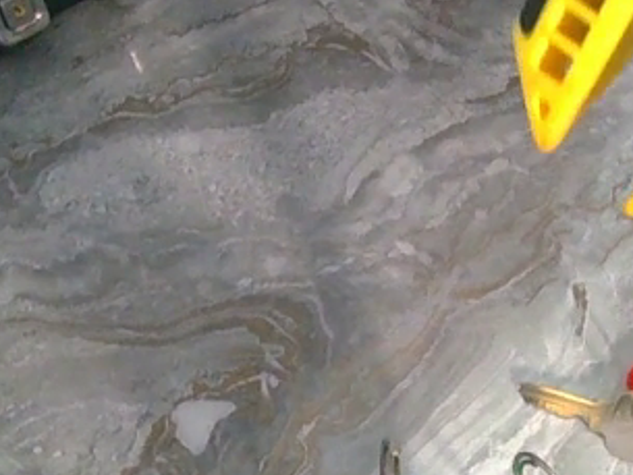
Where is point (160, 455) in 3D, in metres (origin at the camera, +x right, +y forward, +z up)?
(-0.052, 0.278, -0.074)

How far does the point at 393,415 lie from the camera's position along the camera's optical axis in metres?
0.286

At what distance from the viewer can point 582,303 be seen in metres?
0.311

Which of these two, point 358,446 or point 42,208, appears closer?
point 358,446

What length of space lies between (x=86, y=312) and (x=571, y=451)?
0.601ft

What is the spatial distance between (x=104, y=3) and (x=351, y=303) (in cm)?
20.7

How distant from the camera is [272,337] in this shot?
30.4cm

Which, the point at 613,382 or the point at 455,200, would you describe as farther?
the point at 455,200

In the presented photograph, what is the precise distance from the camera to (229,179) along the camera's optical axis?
1.132ft

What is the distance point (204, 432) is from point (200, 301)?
0.052 m

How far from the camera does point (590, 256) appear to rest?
0.324 meters

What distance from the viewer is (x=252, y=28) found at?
39.9 cm

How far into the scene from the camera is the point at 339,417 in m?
0.286

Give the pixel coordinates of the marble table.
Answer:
[212,196]

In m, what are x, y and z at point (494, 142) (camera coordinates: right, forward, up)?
(0.080, 0.358, 0.042)

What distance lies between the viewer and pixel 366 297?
0.313 metres

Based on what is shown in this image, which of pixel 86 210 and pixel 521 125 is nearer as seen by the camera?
pixel 86 210

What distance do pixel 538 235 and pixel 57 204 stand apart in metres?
0.197
